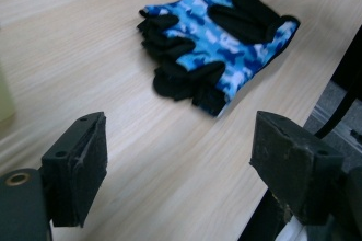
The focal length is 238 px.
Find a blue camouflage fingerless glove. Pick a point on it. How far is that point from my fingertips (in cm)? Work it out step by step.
Where the fingertips would meet: pixel (182, 125), depth ≈ 11.4 cm
Blue camouflage fingerless glove: pixel (220, 38), depth ≈ 16.9 cm
Ahead = object depth - fingertip depth = 16.9 - 11.4 = 5.5 cm
Right of the fingertips ≈ 3.2 cm
Down from the fingertips ≈ -5.8 cm
Total distance = sqrt(ahead^2 + right^2 + down^2) = sqrt(5.5^2 + 3.2^2 + (-5.8)^2) = 8.6 cm
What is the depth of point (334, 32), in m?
0.268
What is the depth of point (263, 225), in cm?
13.1
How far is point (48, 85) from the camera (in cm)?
13.9
